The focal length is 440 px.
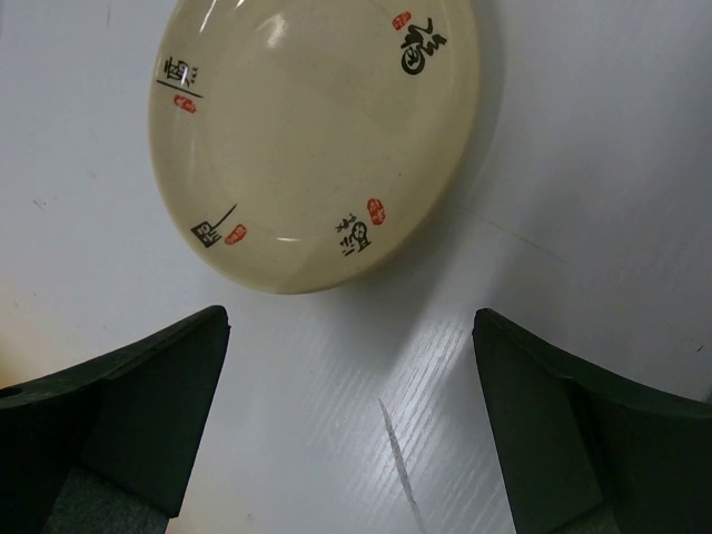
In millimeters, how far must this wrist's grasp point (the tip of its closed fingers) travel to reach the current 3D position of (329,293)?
35

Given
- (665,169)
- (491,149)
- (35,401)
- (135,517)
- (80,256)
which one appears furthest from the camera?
(80,256)

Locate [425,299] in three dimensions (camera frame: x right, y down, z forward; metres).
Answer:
(0.022, 0.014, 0.165)

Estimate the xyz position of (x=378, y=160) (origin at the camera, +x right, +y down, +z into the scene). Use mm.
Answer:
(5, -40, 171)

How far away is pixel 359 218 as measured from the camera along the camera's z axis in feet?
0.566

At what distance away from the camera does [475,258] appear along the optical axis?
0.156 metres

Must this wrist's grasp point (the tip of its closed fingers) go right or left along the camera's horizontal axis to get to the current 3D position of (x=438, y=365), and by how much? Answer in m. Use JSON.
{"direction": "right", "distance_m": 0.033}

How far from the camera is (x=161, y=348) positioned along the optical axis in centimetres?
10.4

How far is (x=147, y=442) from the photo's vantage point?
96 millimetres

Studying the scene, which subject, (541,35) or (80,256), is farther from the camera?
(80,256)

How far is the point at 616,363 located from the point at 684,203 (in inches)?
2.08

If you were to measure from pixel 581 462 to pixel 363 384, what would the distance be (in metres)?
0.109

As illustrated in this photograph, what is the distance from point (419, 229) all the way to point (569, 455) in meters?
0.094

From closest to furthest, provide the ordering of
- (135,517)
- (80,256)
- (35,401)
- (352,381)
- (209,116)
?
(35,401)
(135,517)
(352,381)
(209,116)
(80,256)

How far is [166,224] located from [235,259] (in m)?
0.058

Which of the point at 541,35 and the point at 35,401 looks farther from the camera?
the point at 541,35

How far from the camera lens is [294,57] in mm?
187

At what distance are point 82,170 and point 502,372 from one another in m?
0.255

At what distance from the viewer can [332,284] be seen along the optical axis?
16.6 centimetres

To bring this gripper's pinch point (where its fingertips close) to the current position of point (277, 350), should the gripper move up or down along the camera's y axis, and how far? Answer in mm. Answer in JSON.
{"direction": "down", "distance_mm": 20}

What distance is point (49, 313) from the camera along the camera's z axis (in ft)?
0.883

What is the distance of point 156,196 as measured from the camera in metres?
0.225

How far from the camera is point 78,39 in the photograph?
25.1 cm

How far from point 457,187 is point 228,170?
108mm

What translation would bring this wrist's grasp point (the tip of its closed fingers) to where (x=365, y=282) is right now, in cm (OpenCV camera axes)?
(0.6, -1.2, 2.6)

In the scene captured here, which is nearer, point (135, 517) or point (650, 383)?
point (135, 517)

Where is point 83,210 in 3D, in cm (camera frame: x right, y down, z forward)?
(-16.4, -3.1, 25.2)
